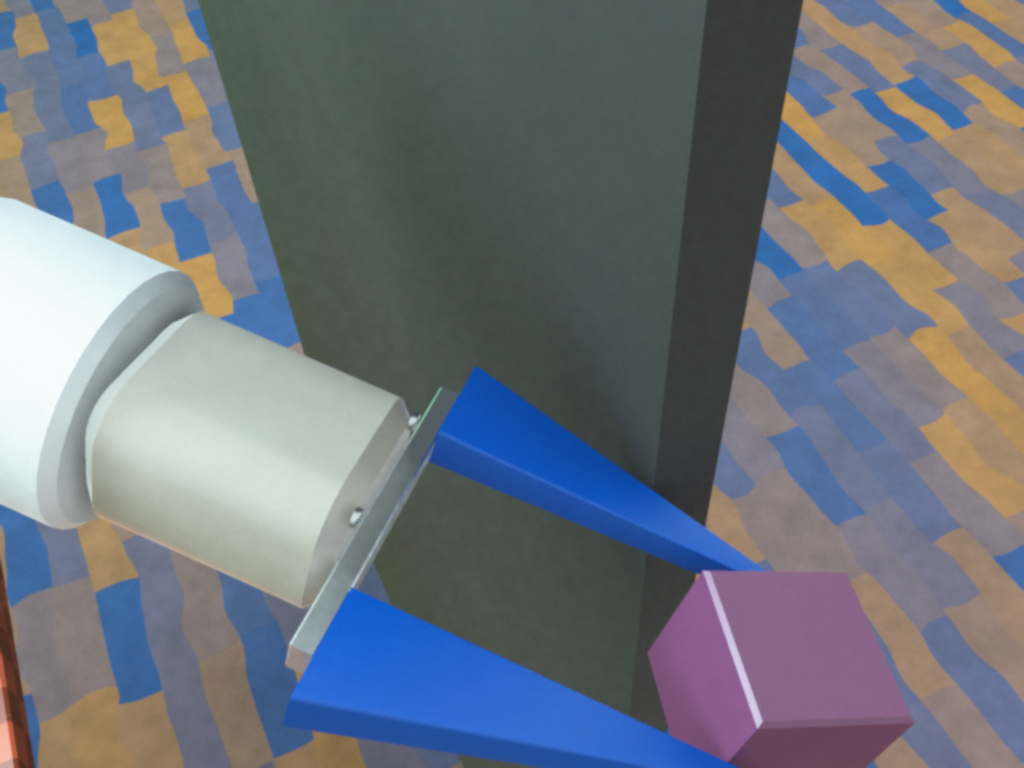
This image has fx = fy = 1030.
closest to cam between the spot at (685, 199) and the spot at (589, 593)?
spot at (685, 199)
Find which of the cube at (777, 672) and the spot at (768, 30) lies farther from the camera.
cube at (777, 672)
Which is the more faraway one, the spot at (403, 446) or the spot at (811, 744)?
spot at (403, 446)
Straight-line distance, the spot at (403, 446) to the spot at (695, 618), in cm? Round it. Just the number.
8
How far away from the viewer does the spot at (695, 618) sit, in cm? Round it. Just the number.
24
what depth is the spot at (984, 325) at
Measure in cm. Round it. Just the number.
179
